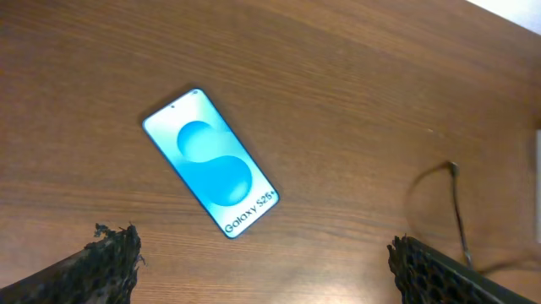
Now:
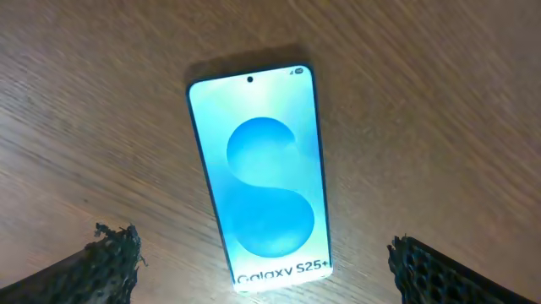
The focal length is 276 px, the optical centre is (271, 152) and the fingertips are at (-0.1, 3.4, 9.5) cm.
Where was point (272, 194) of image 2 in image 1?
[216, 162]
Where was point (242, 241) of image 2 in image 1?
[214, 200]
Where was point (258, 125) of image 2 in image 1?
[189, 128]
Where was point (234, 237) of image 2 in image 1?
[208, 200]
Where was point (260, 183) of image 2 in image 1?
[207, 159]
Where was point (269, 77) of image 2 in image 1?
[182, 101]
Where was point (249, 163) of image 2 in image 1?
[195, 150]
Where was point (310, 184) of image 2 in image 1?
[234, 147]
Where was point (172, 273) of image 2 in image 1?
[181, 249]
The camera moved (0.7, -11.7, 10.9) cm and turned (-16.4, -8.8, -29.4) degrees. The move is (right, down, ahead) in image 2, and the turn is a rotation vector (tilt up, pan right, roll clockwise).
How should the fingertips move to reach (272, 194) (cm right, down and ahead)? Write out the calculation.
Same point in image 1: (216, 162)
Lens distortion: small
Corrected for the turn = (216, 162) rotated by (16.4, 8.8, 29.4) degrees = (279, 67)
Shift in y = 67 - 194 = -127 px
Pixels from centre = 67 - 152 = -85 px
Depth = (focal length × move down - pixels from centre × move ahead) / shift = (276 × (-11.7) - (-85) × 10.9) / (-127) = (-3229.2 - (-926.5)) / (-127) = -2302.7 / (-127) = 18.1 cm
Right of the camera = (x - centre x) × depth / focal length = (272 - 271) × 18.1 / 276 = 0.1 cm
Down from the camera = (y - centre y) × depth / focal length = (194 - 152) × 18.1 / 276 = 2.8 cm
From the fingertips = (right, down, depth) - fingertips = (0.1, 2.8, 18.1) - (-0.1, 3.4, 9.5) = (0.2, -0.6, 8.6) cm
Is that point where the fingertips would close? no
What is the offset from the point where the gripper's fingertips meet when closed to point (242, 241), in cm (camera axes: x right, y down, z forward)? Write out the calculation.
Same point in image 1: (214, 200)
Lens distortion: small
Corrected for the turn = (214, 200) rotated by (16.4, 8.8, 29.4) degrees = (259, 100)
Shift in y = 100 - 241 = -141 px
Pixels from centre = 100 - 152 = -52 px
Depth = (focal length × move down - pixels from centre × move ahead) / shift = (276 × (-11.7) - (-52) × 10.9) / (-141) = (-3229.2 - (-566.8)) / (-141) = -2662.4 / (-141) = 18.9 cm
Right of the camera = (x - centre x) × depth / focal length = (242 - 271) × 18.9 / 276 = -2.0 cm
Down from the camera = (y - centre y) × depth / focal length = (241 - 152) × 18.9 / 276 = 6.1 cm
From the fingertips = (right, down, depth) - fingertips = (-2.0, 6.1, 18.9) - (-0.1, 3.4, 9.5) = (-1.9, 2.7, 9.4) cm
Is that point where the fingertips would close? no
